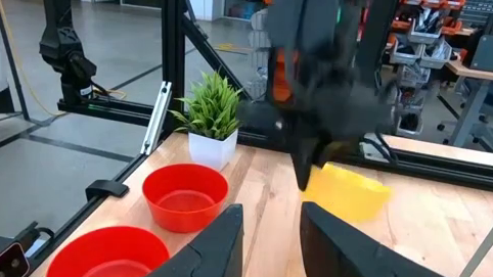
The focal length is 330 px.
Q: what is distance of the top bowl seen at <186, 187> to the camera
[metres]
A: 0.520
Q: Let's figure out how wide the top bowl seen at <186, 187> is. [metres]
A: 0.112
